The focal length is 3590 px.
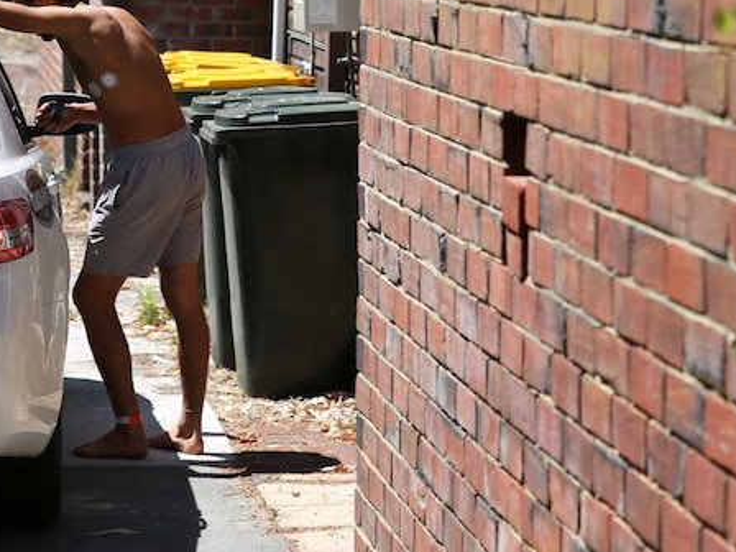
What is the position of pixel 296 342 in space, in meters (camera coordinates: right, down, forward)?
(-0.29, 0.27, 14.59)

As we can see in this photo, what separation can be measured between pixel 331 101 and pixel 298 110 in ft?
1.83

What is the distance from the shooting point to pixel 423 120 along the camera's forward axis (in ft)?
24.1

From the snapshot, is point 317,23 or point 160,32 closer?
point 317,23

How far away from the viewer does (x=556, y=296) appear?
19.1ft

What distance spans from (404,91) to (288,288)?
693 centimetres

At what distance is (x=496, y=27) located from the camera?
6.36 m

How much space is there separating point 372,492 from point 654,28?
3575 mm

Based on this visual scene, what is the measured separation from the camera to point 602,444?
545 centimetres

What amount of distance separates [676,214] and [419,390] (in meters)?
2.71

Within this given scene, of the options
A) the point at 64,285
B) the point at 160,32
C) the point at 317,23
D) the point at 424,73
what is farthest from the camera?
the point at 160,32

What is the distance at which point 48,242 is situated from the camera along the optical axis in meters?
10.7

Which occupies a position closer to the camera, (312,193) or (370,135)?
(370,135)

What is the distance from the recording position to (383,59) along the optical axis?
7.99 m

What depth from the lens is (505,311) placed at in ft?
20.8

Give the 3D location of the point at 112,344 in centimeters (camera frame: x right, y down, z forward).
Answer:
(-92, 24, 1290)

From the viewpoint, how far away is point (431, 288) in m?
7.30

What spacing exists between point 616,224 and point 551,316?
61 centimetres

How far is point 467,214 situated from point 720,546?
2.14 m

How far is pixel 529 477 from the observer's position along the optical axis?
612 cm

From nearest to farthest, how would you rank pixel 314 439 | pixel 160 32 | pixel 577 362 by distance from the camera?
1. pixel 577 362
2. pixel 314 439
3. pixel 160 32

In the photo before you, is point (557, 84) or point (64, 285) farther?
point (64, 285)

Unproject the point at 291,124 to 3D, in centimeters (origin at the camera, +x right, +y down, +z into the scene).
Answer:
(-30, -61, 1434)
